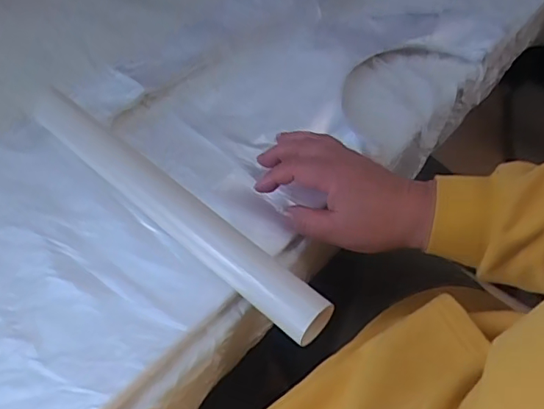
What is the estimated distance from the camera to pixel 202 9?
0.661 metres

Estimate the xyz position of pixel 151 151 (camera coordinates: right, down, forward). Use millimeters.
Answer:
(-113, -49, 491)

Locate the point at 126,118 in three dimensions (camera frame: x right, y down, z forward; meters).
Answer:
(-0.153, -0.091, 0.555)

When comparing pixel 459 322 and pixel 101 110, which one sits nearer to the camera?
pixel 459 322

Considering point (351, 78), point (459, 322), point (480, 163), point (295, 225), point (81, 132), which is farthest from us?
point (480, 163)

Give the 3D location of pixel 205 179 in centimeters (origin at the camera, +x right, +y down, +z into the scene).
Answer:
(-6.2, -2.3, 48.6)

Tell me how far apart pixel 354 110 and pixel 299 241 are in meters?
0.204

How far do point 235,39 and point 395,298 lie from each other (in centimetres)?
35.6

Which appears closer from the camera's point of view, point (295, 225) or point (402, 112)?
point (295, 225)

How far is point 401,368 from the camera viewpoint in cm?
36.7

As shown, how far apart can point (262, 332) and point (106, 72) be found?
1.102 ft

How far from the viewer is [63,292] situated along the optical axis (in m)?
0.430

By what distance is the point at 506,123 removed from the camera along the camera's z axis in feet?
3.186

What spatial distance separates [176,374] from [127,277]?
0.306ft

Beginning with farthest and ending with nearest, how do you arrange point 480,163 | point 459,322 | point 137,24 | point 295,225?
point 480,163
point 137,24
point 295,225
point 459,322

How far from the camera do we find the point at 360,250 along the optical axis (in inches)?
17.28

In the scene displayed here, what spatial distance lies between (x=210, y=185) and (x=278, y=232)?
0.077 m

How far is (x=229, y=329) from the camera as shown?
0.420 meters

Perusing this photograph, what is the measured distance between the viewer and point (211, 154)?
511 mm

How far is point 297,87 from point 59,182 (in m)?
0.275

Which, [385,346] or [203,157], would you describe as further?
[203,157]

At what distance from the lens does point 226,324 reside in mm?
419

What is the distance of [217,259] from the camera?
0.423 metres
